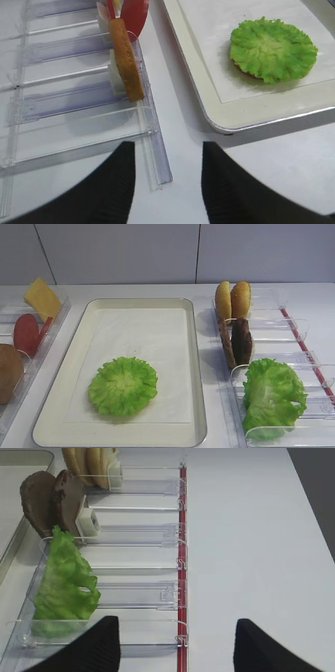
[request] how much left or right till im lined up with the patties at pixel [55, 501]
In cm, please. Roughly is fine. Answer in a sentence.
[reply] The lateral move that lines the hand up with the patties at pixel [55, 501] is 14 centimeters left.
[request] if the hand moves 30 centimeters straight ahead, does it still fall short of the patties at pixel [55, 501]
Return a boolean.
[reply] False
